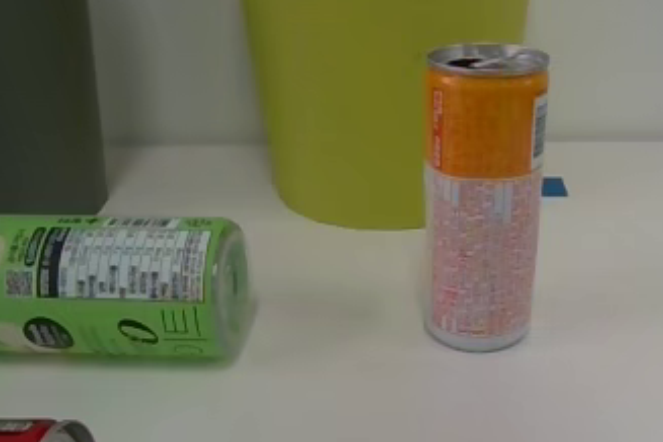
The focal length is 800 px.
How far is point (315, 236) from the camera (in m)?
0.494
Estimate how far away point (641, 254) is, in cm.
47.5
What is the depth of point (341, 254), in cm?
47.2
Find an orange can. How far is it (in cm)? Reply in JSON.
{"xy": [485, 122], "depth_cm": 31.9}
